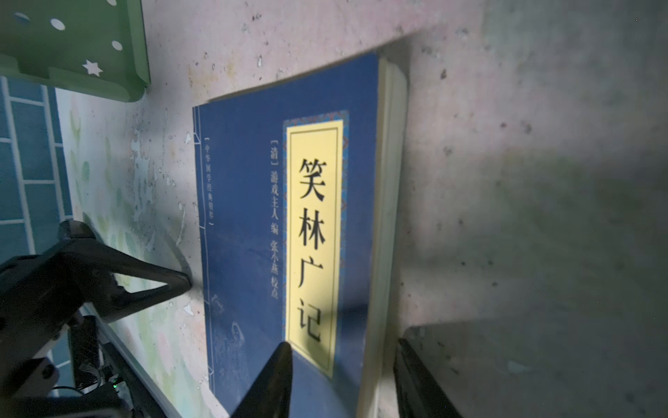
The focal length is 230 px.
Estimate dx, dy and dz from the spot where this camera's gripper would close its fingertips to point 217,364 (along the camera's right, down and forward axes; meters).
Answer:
(-0.079, 0.039, 0.060)

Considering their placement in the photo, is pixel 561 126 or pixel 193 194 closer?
pixel 561 126

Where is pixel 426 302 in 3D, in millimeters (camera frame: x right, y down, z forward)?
(33, 30, 89)

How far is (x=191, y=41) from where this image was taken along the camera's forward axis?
0.153 meters

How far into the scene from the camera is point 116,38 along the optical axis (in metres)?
0.181

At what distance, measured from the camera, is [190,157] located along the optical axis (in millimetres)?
171

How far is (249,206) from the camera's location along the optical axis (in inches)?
4.69

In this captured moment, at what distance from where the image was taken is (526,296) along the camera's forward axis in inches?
2.83

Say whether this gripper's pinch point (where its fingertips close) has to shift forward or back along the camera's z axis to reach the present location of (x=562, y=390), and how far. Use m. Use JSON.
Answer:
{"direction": "back", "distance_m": 0.025}

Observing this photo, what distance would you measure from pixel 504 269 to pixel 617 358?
0.105 feet

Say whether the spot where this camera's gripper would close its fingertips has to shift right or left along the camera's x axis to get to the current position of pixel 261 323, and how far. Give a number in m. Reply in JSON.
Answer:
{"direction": "left", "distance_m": 0.039}

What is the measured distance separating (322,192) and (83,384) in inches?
21.36

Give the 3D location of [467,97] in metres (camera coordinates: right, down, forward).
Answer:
(0.040, -0.036, 0.074)

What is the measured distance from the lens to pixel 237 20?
12.7 centimetres

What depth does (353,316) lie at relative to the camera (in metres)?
0.085

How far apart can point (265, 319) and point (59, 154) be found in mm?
587

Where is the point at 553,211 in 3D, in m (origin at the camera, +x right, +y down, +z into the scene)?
(0.060, -0.002, 0.066)

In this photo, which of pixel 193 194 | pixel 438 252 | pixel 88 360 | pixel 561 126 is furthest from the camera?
pixel 88 360

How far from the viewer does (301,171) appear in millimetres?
94

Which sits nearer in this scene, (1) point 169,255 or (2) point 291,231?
(2) point 291,231

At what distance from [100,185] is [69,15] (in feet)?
0.672

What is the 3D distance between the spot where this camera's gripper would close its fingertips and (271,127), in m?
0.093

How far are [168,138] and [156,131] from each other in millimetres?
22

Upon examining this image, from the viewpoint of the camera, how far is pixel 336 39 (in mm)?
96

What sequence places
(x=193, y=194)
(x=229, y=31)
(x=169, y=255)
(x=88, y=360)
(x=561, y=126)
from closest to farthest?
(x=561, y=126), (x=229, y=31), (x=193, y=194), (x=169, y=255), (x=88, y=360)

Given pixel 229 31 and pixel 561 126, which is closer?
pixel 561 126

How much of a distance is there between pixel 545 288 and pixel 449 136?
51 millimetres
